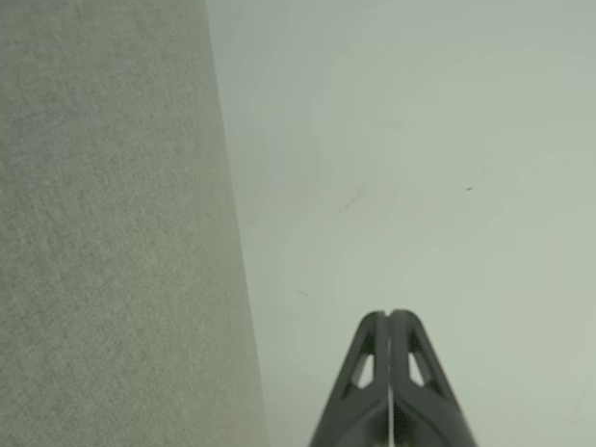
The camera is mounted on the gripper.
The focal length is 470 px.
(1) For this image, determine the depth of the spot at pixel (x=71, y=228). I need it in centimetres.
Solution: 19.2 centimetres
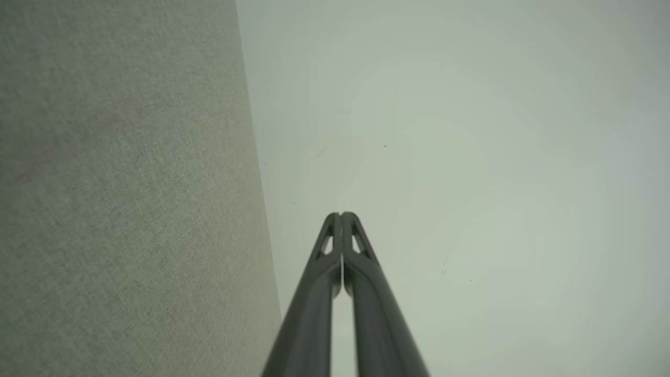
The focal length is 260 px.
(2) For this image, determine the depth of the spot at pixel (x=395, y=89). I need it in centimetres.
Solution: 57.6 centimetres
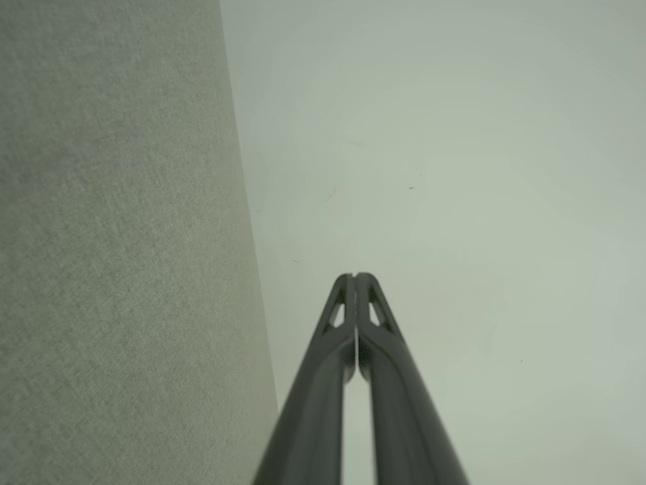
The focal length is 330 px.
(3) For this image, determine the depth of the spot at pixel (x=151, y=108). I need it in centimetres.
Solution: 19.7 centimetres
